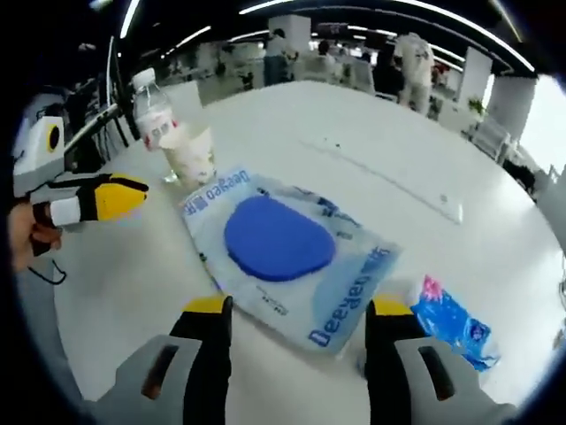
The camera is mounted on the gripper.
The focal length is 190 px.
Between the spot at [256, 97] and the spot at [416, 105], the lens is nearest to the spot at [256, 97].
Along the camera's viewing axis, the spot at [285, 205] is 19.8 cm out.
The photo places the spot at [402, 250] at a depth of 16.0 cm.
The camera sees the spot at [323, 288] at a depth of 14.1 cm.
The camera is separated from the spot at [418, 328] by 6.1 cm.
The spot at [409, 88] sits 153.1 cm from the camera.
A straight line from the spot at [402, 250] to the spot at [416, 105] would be 250.7 cm long.
